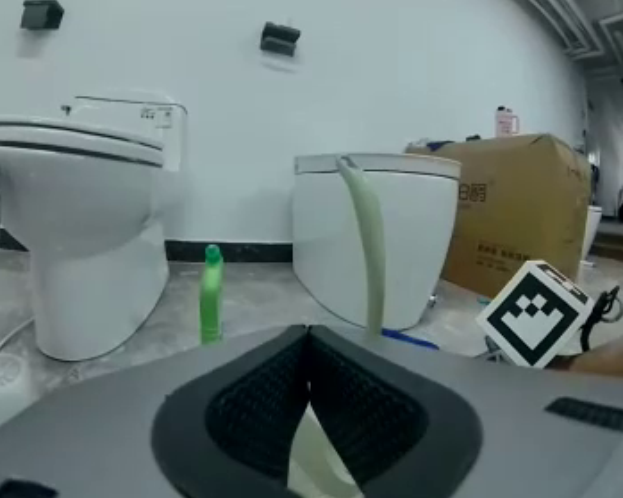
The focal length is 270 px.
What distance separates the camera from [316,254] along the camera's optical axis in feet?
2.993

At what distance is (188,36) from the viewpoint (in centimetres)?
89.5

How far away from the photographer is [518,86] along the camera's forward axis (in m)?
1.791

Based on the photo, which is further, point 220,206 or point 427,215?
point 220,206

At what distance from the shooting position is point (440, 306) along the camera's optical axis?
3.107 ft

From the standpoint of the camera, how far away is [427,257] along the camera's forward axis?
0.672m

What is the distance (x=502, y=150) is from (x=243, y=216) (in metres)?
1.147

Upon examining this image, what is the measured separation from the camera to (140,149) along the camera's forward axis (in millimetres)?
400

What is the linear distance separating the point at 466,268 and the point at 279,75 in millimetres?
1242

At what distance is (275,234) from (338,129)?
0.620m

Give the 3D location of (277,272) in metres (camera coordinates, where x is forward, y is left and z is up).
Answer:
(1.171, 0.146, -0.102)

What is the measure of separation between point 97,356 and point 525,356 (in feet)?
2.246

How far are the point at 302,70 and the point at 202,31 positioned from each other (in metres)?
0.512

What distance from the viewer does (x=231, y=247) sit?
1.210 meters

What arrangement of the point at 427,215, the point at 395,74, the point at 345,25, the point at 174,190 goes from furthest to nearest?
the point at 395,74 → the point at 345,25 → the point at 174,190 → the point at 427,215

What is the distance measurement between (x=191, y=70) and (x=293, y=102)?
0.494 metres

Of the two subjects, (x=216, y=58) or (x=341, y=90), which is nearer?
(x=216, y=58)

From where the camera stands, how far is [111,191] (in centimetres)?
37.6

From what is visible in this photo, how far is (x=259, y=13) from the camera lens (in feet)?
3.177

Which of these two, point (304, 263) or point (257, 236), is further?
point (257, 236)

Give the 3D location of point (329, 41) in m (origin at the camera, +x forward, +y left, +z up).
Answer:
(1.126, -0.096, 1.056)

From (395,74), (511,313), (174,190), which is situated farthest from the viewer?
(395,74)

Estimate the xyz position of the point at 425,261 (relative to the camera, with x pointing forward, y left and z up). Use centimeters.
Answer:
(67.5, -29.5, -3.8)
